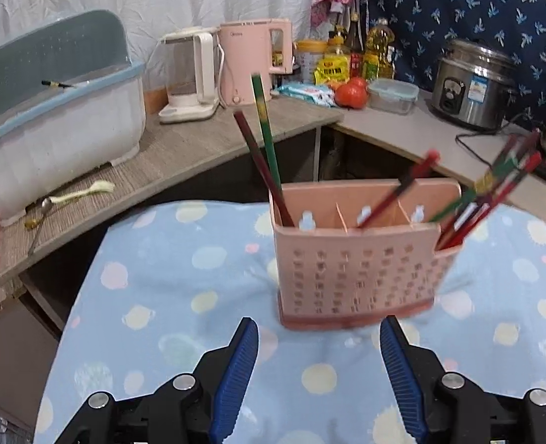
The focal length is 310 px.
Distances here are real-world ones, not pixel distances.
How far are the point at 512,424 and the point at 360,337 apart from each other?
268mm

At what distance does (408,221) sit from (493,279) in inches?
7.32

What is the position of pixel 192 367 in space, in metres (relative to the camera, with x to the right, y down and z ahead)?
(-0.090, 0.150, 0.289)

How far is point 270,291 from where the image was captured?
36.1 cm

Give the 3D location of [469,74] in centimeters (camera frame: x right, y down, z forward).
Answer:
(52.0, -42.4, 64.6)

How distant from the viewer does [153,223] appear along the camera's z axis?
45.5 centimetres

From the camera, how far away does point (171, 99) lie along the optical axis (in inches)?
28.19

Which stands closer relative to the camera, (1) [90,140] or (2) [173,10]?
(1) [90,140]

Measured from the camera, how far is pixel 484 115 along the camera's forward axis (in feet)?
2.273

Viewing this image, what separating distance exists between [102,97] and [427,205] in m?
0.518

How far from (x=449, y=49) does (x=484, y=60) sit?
0.115 m

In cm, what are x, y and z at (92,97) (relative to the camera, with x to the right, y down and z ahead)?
(-31.0, -21.0, 42.1)

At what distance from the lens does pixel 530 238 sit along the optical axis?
0.373 meters

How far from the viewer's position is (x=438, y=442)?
0.054m

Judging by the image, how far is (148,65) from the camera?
71.3cm

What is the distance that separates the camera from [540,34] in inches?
22.49

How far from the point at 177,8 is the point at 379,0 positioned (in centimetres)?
85.2

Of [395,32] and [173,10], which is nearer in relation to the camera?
[173,10]

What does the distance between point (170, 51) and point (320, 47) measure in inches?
18.43

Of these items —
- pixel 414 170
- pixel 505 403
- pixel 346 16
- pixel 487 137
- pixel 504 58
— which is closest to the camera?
pixel 505 403

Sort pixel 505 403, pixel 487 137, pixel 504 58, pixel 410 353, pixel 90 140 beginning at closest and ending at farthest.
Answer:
pixel 505 403 → pixel 410 353 → pixel 90 140 → pixel 504 58 → pixel 487 137

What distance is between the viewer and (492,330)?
280 millimetres

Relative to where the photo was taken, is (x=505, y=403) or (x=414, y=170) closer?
(x=505, y=403)
